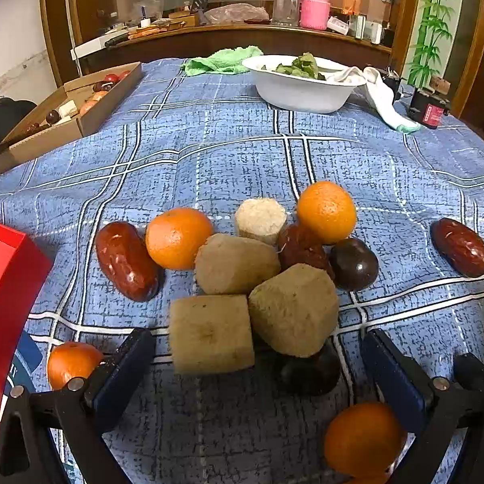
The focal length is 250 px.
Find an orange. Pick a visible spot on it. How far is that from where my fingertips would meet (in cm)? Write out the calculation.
Where the fingertips would meet: pixel (258, 322), depth ≈ 13.1 cm
Orange: pixel (175, 234), depth ≈ 11.4 cm
Ahead = object depth - fingertip depth = 11.4 - 13.1 = -1.7 cm
Right of the fingertips ≈ -4.0 cm
Down from the fingertips ≈ -4.6 cm
Total distance = sqrt(ahead^2 + right^2 + down^2) = sqrt((-1.7)^2 + (-4.0)^2 + (-4.6)^2) = 6.3 cm
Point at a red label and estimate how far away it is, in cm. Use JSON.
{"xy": [432, 114], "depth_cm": 26.9}
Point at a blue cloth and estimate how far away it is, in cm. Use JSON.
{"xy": [220, 441], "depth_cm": 8.3}
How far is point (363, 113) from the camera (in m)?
0.268
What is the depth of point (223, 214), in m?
0.154
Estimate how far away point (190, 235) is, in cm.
11.6
